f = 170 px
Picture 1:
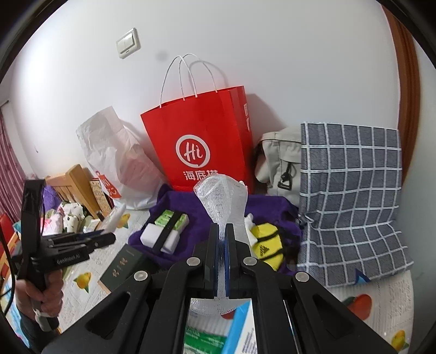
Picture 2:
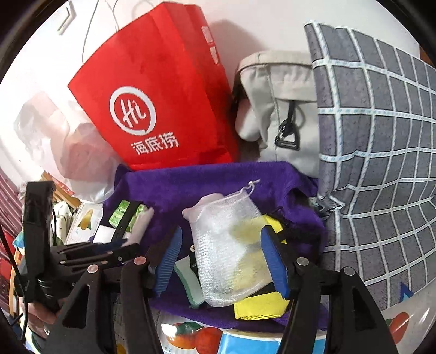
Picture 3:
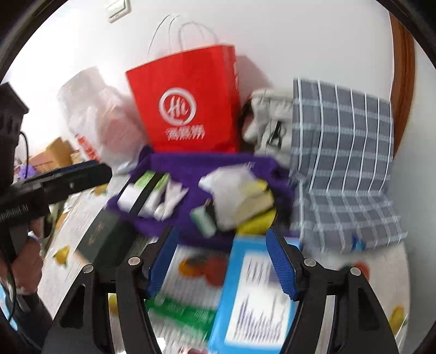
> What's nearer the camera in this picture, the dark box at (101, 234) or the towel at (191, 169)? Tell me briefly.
The dark box is closer to the camera.
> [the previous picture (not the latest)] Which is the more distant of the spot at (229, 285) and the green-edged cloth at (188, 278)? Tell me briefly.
The green-edged cloth at (188, 278) is the farther one.
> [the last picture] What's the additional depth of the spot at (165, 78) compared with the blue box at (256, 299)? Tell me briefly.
Depth difference is 0.124 metres.
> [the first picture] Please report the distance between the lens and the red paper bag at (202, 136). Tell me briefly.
Close to 0.344 metres.
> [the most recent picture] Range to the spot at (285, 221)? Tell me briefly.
The camera is 0.264 metres from the spot at (285, 221).
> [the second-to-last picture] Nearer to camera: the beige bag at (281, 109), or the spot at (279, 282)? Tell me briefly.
The spot at (279, 282), it seems.
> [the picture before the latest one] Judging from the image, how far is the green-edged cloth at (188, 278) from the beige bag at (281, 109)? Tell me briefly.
About 0.237 metres.
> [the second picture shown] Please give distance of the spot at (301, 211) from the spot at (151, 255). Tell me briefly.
Best guess: 0.148 metres.
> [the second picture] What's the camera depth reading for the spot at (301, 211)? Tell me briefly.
About 0.163 metres.
